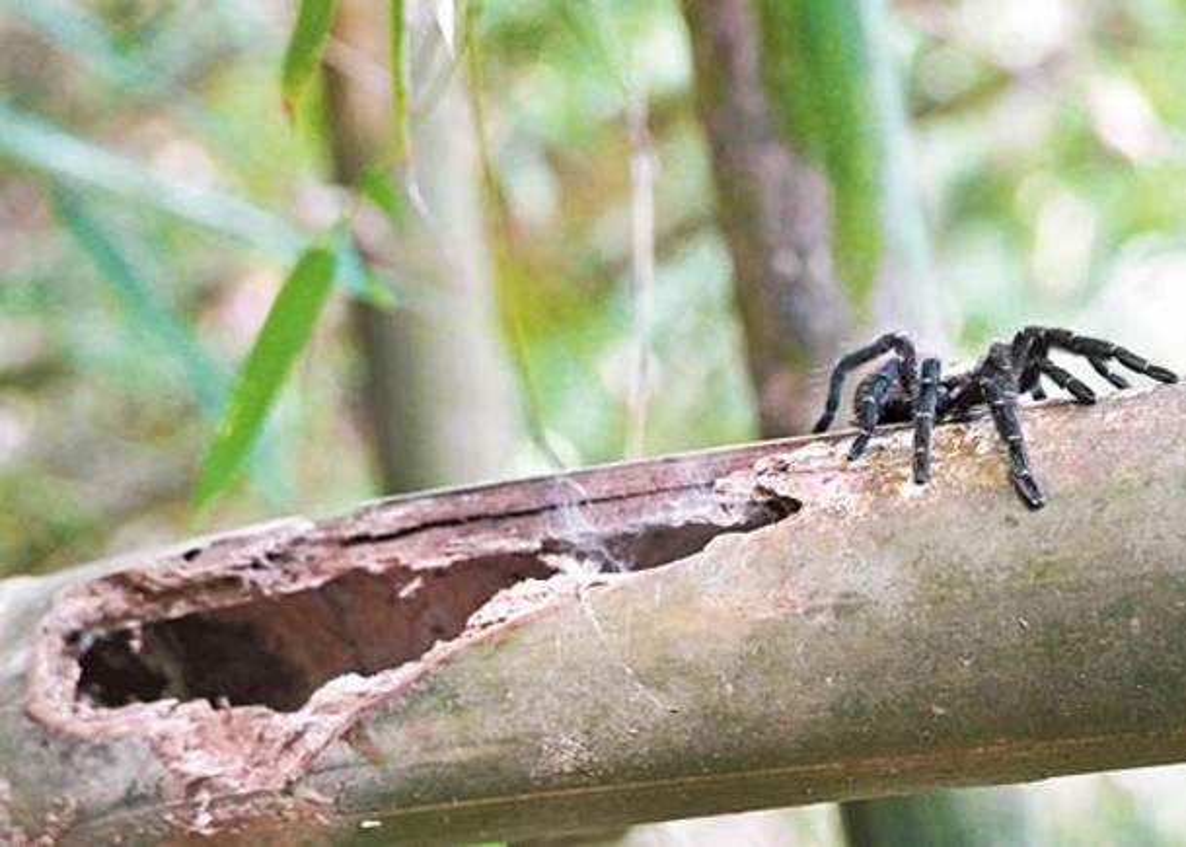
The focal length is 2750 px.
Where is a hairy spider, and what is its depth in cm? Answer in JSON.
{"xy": [974, 390], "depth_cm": 68.0}
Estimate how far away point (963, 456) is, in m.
0.628
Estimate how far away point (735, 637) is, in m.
0.621
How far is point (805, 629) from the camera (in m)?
0.613
